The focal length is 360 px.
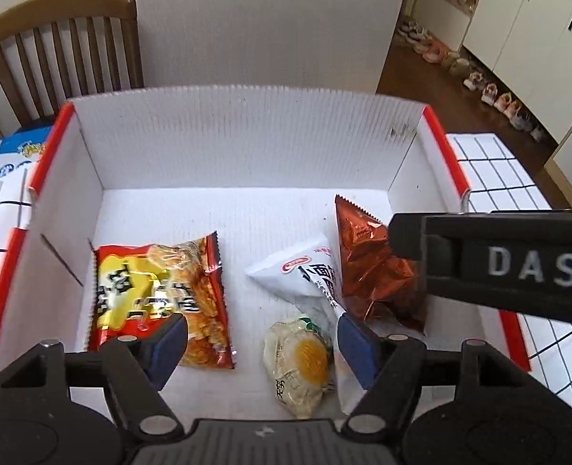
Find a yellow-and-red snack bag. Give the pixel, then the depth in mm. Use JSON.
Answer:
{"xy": [160, 294], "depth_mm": 205}

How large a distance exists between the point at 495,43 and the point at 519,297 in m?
2.414

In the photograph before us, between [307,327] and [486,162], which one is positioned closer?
[307,327]

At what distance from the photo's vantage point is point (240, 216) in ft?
1.004

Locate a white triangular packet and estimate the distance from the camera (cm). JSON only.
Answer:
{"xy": [305, 275], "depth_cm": 22.9}

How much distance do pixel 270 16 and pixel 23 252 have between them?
940 millimetres

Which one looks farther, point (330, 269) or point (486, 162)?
point (486, 162)

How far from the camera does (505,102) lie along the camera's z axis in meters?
1.834

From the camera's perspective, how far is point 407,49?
2.202 meters

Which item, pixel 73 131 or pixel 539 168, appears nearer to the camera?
pixel 73 131

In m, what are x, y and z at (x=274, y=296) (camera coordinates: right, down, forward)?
(-0.009, 0.049, 0.266)

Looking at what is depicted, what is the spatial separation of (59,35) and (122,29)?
0.216 meters

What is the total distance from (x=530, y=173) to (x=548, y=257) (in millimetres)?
2064

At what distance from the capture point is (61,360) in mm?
75

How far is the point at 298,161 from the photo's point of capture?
0.983 ft

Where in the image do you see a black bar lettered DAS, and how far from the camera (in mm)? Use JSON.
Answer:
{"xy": [529, 270], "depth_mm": 71}

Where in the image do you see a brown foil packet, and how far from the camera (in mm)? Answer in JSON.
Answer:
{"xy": [376, 270], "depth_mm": 236}

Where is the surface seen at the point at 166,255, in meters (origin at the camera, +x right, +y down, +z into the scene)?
(-0.077, 0.015, 0.220)

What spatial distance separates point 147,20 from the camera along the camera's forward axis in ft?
2.481

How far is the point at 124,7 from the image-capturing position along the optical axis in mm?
594

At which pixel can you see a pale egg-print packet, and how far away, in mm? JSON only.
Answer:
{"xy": [300, 361], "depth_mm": 211}

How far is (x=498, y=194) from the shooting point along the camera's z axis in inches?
14.57
